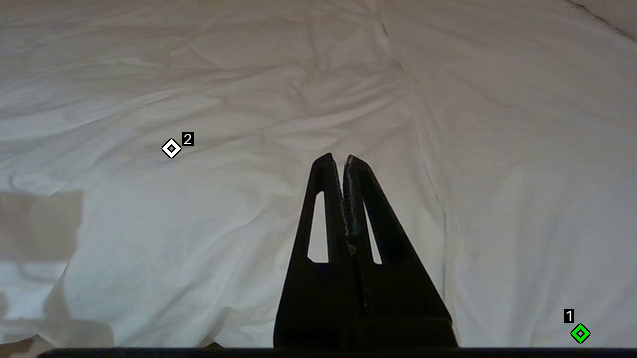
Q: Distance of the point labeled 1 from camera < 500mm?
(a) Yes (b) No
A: a
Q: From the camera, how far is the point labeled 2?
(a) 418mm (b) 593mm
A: a
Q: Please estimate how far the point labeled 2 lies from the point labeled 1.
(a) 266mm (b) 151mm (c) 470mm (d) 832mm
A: c
